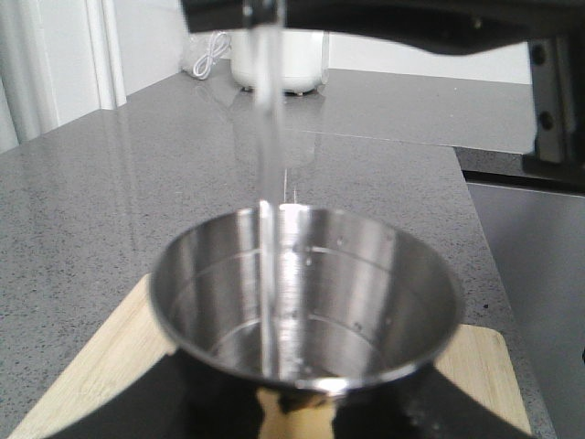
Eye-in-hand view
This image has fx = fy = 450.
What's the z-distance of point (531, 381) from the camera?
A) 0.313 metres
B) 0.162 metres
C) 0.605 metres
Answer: A)
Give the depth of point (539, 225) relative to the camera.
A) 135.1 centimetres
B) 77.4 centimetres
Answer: B)
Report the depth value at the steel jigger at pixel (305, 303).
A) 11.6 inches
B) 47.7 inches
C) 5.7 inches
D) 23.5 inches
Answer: C)
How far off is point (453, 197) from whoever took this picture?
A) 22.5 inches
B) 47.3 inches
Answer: A)
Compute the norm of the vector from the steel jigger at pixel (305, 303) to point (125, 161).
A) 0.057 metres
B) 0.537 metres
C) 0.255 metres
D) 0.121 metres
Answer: B)
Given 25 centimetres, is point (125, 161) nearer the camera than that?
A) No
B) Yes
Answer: A)
